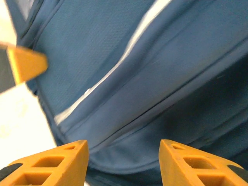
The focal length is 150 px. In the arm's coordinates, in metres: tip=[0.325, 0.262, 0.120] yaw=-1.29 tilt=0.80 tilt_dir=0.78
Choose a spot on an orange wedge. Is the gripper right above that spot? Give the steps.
Orange wedge: pixel (24, 62)
Spot straight below the gripper: (145, 141)
Error right in the image: about -0.112 m
Error up in the image: about 0.075 m
Image right, in the arm's axes = (cos(yaw), sin(yaw)) = (cos(-1.29), sin(-1.29)) = (0.277, -0.961)
Image up, in the arm's axes = (-sin(yaw), cos(yaw)) = (0.961, 0.277)
Move = error right * image right + error up * image up = -0.112 * (0.277, -0.961) + 0.075 * (0.961, 0.277) = (0.041, 0.128) m
Target = tip + move = (0.325, 0.262) + (0.041, 0.128) = (0.366, 0.390) m
Distance to move = sqrt(0.041^2 + 0.128^2) = 0.134 m
Lined up (within 0.02 m)? 0.134 >= 0.02, so no
